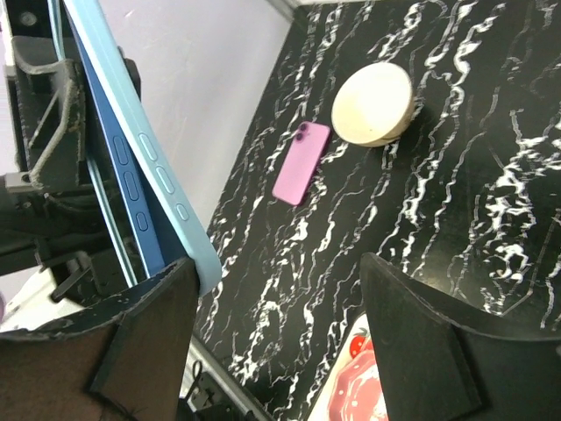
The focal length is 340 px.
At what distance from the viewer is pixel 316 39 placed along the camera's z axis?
0.651m

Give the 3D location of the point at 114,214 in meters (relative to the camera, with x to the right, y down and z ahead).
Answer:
(-0.094, 0.000, 0.190)

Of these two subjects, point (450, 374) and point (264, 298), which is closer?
point (450, 374)

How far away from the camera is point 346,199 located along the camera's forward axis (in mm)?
539

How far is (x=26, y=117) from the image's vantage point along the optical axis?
7.16 inches

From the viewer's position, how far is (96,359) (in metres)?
0.066

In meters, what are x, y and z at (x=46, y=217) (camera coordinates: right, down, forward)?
(-0.176, 0.002, 0.252)

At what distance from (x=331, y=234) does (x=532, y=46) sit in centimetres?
35.3

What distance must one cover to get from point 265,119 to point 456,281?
46.6cm

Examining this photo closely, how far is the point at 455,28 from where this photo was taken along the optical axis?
1.573 feet

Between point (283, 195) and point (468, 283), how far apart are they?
12.93 inches

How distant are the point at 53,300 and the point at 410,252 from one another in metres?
0.402

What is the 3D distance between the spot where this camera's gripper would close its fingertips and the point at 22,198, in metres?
0.204

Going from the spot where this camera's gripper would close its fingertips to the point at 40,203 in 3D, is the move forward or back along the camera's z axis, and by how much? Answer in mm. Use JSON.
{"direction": "forward", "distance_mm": 96}

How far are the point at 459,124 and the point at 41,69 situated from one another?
454mm

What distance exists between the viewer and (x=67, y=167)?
0.173m

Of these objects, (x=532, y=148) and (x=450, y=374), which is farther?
(x=532, y=148)

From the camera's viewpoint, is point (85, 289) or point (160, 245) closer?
point (160, 245)

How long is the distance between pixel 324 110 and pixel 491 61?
256 millimetres

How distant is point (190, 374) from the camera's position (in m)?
0.677

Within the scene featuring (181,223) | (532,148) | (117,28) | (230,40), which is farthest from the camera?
(230,40)

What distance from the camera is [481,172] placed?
0.422m

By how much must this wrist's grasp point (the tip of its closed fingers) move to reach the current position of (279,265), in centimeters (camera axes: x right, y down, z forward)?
(-0.7, 7.0, 45.2)

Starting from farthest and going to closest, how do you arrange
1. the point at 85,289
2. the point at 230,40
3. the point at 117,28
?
the point at 230,40 → the point at 117,28 → the point at 85,289

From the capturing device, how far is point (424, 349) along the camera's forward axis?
0.081 metres

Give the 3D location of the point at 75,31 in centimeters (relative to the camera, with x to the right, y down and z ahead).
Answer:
(-8.4, -7.4, 13.6)

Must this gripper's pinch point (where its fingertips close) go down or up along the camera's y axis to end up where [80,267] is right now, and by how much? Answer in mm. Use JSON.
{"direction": "down", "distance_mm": 25}
